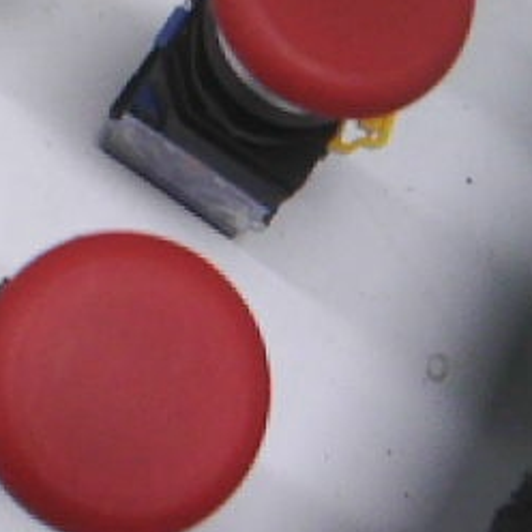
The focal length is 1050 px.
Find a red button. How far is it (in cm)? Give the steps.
Pixel: (121, 380)
Edge pixels: (12, 279), (227, 494)
Size in the image = √((227 − 12)² + (494 − 279)²) = 304 px
Physical size ≈ 3.8 cm
Distance from the camera = focal length × physical size ÷ size in the image = 1050 × 3.8 ÷ 304 = 13.1 cm
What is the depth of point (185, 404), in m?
0.130
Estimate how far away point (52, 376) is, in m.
0.126
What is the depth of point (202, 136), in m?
0.180
